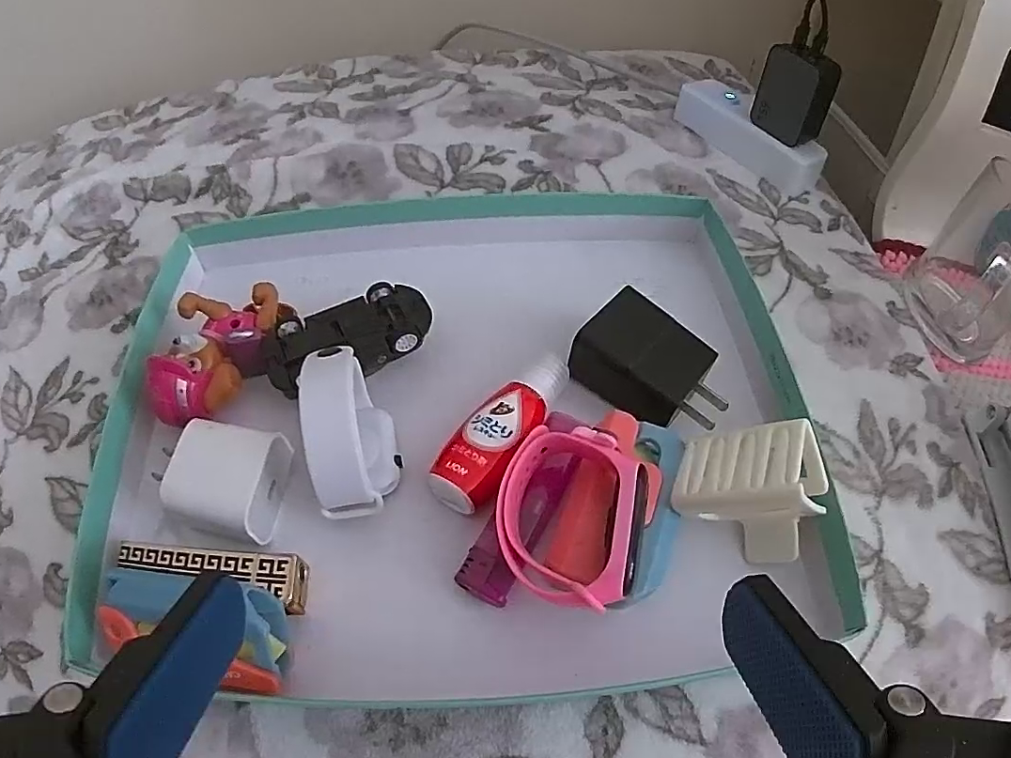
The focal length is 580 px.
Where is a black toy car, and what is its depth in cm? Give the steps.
Location: (382, 323)
Edge pixels: (266, 370), (429, 307)
Size in the image = √((429 − 266)² + (370 − 307)²) = 175 px
Real size ≈ 7.5 cm
Distance = focal length × real size / size in the image = 580 × 7.5 / 175 = 24.9 cm
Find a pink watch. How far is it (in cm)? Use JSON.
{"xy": [591, 446], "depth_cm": 19.4}
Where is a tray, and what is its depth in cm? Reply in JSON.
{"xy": [513, 271], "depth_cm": 29.0}
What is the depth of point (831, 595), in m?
0.183
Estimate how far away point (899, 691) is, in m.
0.061
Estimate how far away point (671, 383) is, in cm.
22.0
